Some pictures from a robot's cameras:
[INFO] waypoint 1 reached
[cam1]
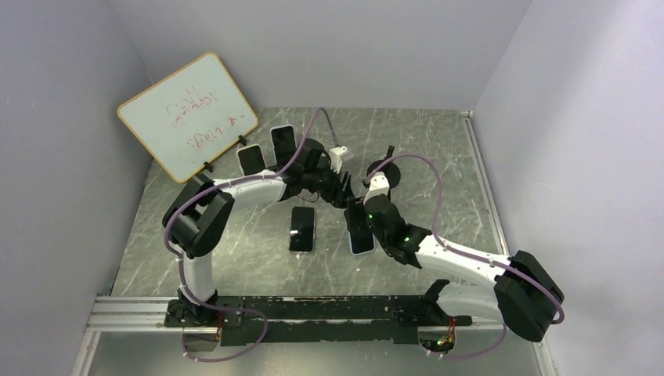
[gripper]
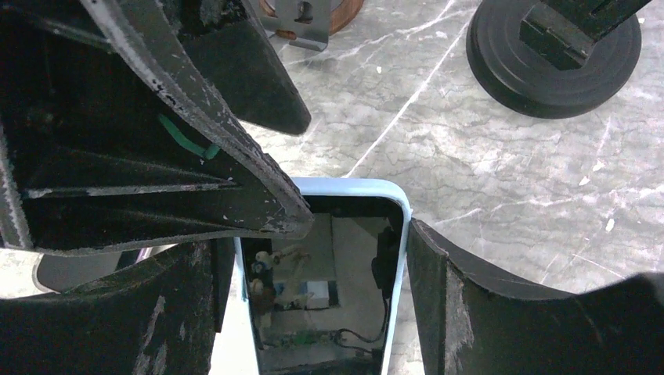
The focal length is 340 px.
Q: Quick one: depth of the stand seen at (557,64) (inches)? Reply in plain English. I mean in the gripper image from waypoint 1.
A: Approximately 5.0 inches.
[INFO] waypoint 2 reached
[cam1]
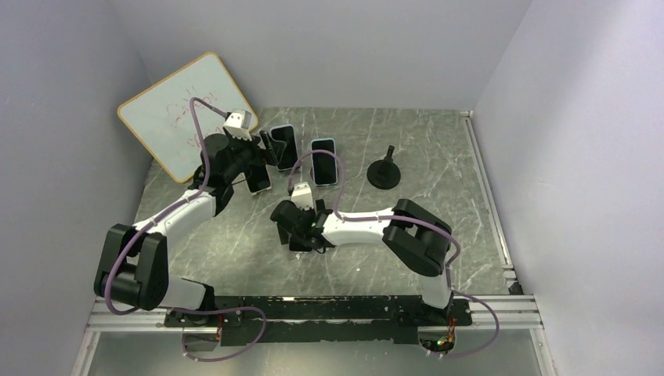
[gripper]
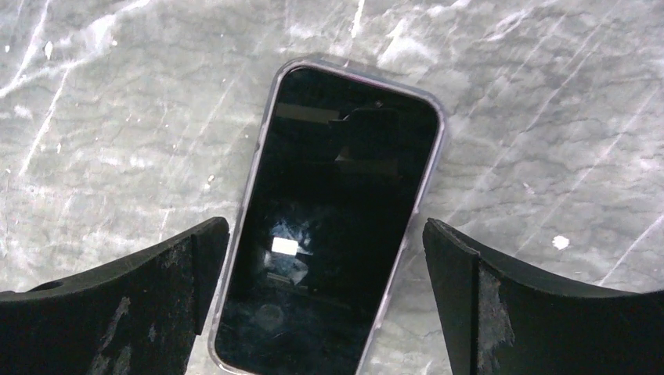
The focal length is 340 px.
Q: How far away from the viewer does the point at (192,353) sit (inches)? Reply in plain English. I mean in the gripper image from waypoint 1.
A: Estimated at 3.8 inches.
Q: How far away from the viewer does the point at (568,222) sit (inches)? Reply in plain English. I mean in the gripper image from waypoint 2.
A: About 6.1 inches.
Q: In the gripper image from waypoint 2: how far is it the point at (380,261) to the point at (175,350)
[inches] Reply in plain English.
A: It comes to 3.4 inches.
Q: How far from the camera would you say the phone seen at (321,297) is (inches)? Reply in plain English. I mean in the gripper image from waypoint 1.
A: The depth is 6.0 inches.
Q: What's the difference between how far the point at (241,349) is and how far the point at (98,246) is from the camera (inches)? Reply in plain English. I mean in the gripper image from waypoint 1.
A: About 5.2 inches further away.
